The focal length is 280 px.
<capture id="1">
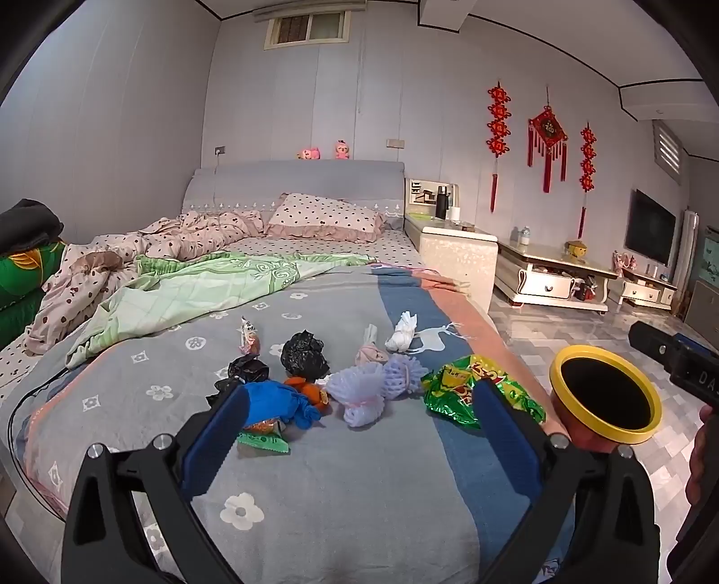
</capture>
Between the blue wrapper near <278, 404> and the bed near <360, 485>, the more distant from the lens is the blue wrapper.
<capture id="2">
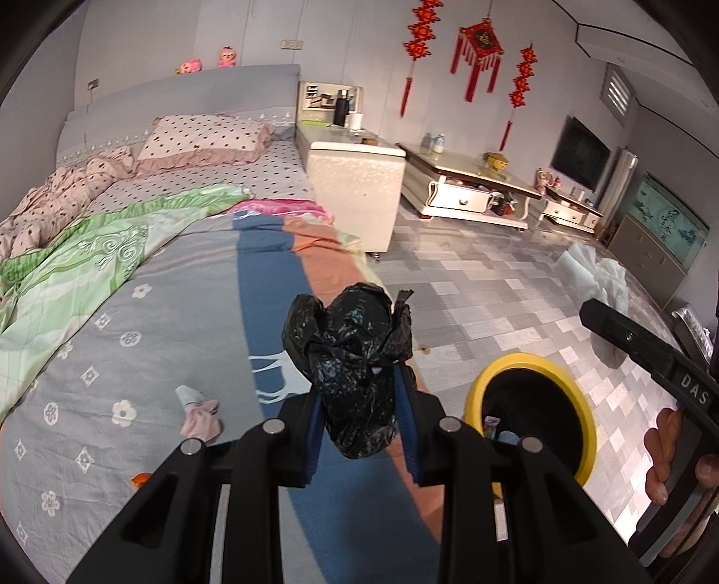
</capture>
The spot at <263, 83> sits 1.3m from the camera.
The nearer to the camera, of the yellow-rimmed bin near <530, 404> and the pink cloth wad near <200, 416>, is the pink cloth wad.
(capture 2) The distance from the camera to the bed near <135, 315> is 0.4m.
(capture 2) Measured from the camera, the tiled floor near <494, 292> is 1.5m away.
